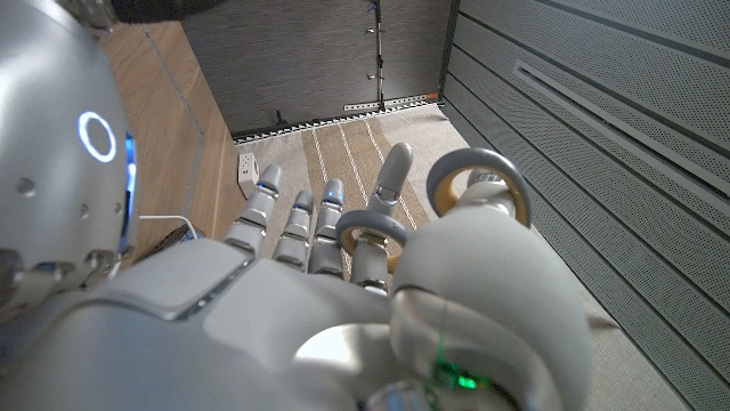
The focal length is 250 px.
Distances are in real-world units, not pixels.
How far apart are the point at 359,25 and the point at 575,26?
50.67 inches

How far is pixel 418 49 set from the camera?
81.44 inches

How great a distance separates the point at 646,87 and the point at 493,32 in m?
0.986

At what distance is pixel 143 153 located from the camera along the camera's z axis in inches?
14.88

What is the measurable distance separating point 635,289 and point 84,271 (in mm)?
1704

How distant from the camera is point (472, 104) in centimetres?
202.0

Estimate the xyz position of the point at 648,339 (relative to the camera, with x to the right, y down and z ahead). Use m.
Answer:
(1.241, 0.517, 1.130)

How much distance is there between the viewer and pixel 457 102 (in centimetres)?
221.1

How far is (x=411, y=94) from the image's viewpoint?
90.92 inches

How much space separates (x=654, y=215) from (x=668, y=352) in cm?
54.0

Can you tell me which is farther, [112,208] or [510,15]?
[510,15]

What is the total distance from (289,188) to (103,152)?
74.0 cm

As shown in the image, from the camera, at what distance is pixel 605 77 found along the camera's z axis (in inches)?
43.71

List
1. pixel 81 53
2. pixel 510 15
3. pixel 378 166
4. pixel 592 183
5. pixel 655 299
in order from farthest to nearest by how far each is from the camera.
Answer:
pixel 510 15
pixel 592 183
pixel 655 299
pixel 378 166
pixel 81 53

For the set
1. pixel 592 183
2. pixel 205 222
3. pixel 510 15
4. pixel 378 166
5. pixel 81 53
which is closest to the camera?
pixel 81 53

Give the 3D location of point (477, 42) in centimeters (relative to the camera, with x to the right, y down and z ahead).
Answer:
(78.0, -115.0, 184.1)

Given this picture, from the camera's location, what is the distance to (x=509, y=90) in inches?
64.41

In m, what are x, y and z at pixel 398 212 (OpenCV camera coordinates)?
(0.089, -0.004, 0.784)

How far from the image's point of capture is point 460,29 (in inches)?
78.56

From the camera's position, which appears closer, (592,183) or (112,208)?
(112,208)

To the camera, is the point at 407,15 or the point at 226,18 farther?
the point at 407,15

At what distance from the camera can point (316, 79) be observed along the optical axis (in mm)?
1943

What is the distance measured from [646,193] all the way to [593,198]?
0.209m
